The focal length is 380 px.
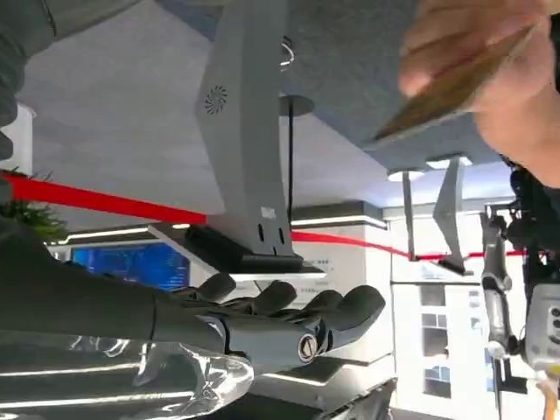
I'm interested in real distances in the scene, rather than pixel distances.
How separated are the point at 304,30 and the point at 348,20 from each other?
0.18 metres

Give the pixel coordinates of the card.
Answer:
(453, 87)

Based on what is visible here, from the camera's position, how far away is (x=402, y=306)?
18.063 ft

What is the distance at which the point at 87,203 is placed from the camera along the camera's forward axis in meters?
0.98

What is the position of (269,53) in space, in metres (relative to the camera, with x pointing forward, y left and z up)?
(1.201, 0.034, 0.495)

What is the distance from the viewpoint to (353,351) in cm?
485.8

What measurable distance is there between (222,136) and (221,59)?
252 mm

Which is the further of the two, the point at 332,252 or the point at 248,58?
the point at 332,252

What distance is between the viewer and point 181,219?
48.80 inches

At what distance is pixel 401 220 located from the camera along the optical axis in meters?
5.54

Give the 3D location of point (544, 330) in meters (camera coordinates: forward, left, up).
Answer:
(1.451, -0.996, -0.454)

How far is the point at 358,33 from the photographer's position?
1.64 m

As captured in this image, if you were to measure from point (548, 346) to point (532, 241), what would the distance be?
39.1 centimetres

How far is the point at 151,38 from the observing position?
1.65 metres

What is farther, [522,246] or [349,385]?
[349,385]

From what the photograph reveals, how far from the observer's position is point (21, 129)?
2202 mm

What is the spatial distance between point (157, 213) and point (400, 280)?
4.98 m

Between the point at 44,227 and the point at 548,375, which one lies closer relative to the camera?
the point at 548,375
